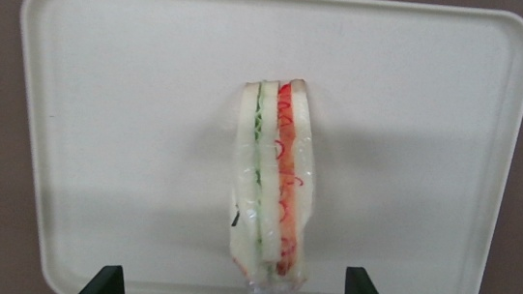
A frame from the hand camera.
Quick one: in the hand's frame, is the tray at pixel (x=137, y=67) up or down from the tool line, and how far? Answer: Shift 9.5 cm up to line up.
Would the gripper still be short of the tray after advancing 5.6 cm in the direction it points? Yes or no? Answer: yes
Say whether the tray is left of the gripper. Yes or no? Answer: yes
